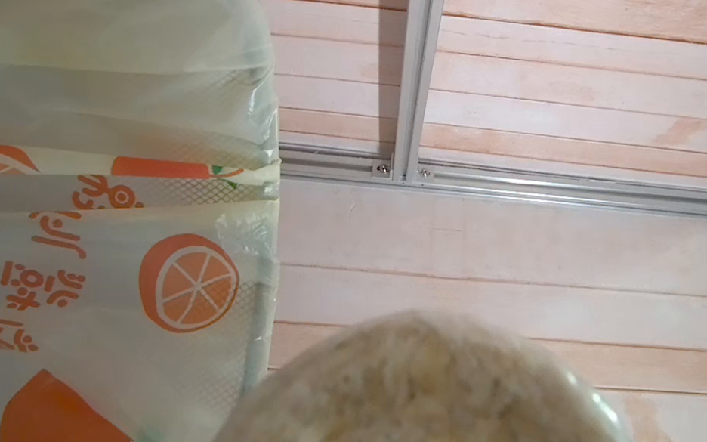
Operator: Compare the depth of the spot at pixel x=252, y=11 and the spot at pixel x=544, y=173. Which is farther?
Robot: the spot at pixel x=544, y=173
Operator: Please identify which of the spot at pixel x=501, y=174 and the orange-printed wrapper seen at x=38, y=296 is nearest the camera.
Robot: the orange-printed wrapper seen at x=38, y=296
Operator: From this vantage point, how far off is the spot at pixel x=520, y=298?
Robot: ~69.6 centimetres
Operator: does the spot at pixel x=546, y=171 exceed 200 centimetres in distance from the camera
Robot: no
Operator: Guess how far the spot at pixel x=686, y=273 is from the lens.
Robot: ~69.5 centimetres
